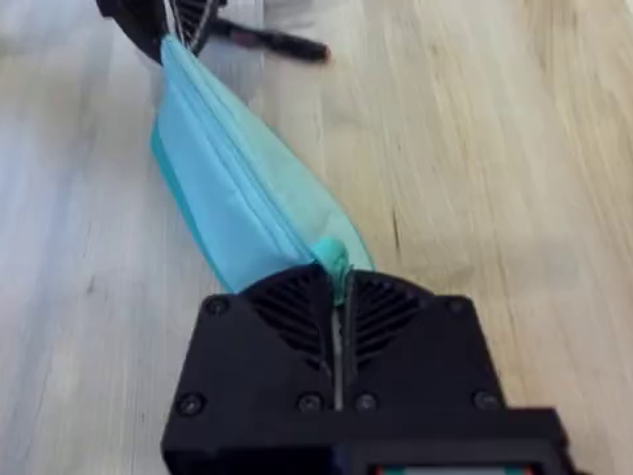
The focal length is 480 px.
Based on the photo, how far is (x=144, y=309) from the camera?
325mm

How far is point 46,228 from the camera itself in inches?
14.18

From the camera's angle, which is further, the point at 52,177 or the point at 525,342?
the point at 52,177

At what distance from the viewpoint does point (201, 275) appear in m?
0.332

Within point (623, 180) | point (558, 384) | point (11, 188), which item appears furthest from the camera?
point (11, 188)

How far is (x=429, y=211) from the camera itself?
1.109 feet

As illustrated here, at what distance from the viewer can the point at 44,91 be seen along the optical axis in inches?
16.68

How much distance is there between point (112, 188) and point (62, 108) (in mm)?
101

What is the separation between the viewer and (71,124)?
0.404m

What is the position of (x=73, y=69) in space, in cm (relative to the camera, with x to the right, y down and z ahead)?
(-21.5, -14.9, 43.3)

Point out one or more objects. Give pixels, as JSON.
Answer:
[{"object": "bag", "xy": [238, 164]}]

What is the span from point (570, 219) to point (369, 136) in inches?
6.13

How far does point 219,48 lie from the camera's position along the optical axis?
43.0 centimetres

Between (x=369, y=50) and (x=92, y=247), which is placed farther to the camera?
(x=369, y=50)

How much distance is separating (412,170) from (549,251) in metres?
0.110

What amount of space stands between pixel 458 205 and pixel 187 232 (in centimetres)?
19.3

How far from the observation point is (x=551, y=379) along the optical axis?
0.281 m

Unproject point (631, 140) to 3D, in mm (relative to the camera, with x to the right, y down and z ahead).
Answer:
(235, -72, 350)
